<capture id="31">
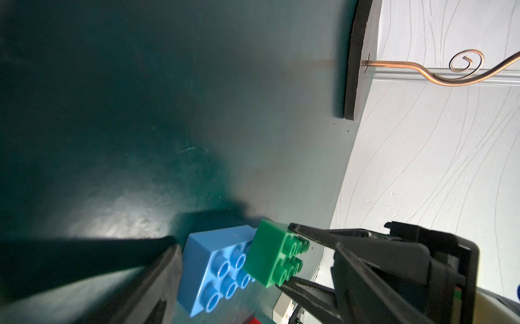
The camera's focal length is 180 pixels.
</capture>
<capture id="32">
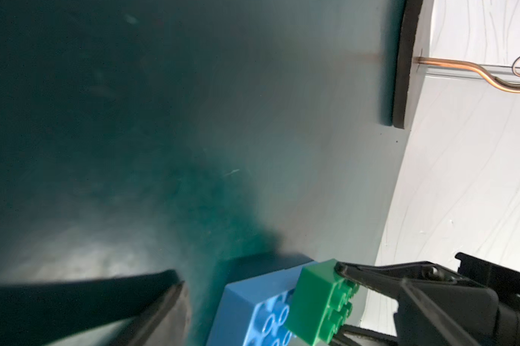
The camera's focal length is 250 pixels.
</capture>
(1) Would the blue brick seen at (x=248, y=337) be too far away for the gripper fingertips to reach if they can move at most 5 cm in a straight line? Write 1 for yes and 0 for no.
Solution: 0
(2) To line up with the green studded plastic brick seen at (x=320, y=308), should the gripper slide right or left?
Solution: right
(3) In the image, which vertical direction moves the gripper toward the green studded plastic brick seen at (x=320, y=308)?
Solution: down
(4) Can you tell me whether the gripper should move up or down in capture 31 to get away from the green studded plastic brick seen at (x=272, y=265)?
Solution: up
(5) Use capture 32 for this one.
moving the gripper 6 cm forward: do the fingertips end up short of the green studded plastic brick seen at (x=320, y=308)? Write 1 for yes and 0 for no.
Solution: 0
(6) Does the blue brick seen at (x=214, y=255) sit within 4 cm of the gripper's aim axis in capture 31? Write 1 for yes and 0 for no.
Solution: 1
